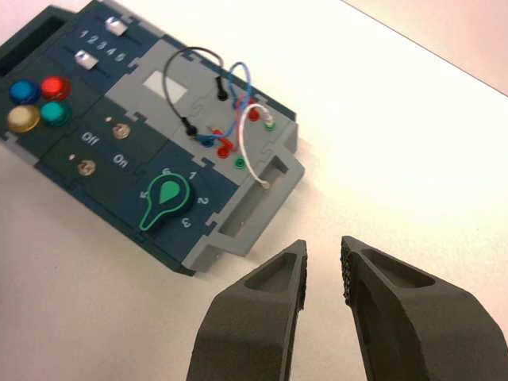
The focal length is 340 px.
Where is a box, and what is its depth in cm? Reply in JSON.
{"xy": [161, 207], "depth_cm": 33.2}
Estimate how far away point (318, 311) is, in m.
0.409
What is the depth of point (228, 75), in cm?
39.9
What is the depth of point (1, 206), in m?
0.431
